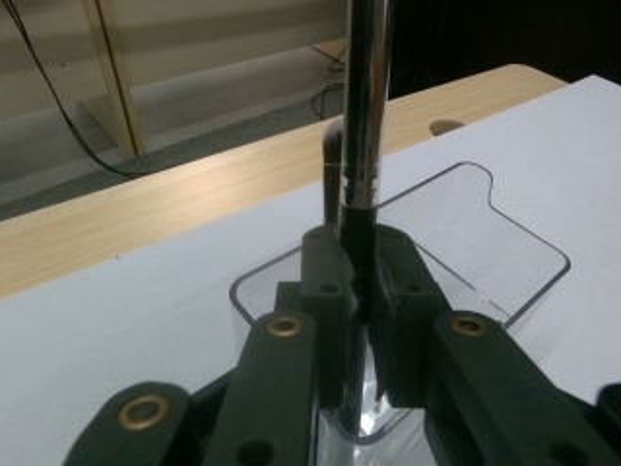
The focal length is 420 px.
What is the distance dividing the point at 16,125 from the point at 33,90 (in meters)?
0.53

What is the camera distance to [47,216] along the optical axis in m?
0.31

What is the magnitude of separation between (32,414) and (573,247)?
34.5cm

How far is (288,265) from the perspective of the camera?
0.414 ft

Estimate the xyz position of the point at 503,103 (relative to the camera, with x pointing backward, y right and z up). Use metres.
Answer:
(-0.507, 0.235, 0.157)

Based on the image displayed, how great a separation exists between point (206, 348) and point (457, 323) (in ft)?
0.58

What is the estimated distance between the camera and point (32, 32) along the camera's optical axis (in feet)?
3.37

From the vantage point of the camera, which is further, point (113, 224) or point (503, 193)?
point (503, 193)

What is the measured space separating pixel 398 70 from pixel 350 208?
1.47m

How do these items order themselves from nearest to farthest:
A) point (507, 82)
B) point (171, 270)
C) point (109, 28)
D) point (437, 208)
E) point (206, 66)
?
point (437, 208)
point (171, 270)
point (507, 82)
point (109, 28)
point (206, 66)

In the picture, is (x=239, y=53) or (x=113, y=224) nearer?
(x=113, y=224)

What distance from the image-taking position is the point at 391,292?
0.260 ft

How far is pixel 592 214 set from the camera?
0.33 m

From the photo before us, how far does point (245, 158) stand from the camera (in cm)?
38.5

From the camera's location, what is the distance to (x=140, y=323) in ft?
0.75

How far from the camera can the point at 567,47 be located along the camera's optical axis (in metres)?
1.03

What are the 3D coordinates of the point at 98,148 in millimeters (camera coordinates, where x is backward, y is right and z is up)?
(-1458, -740, 294)
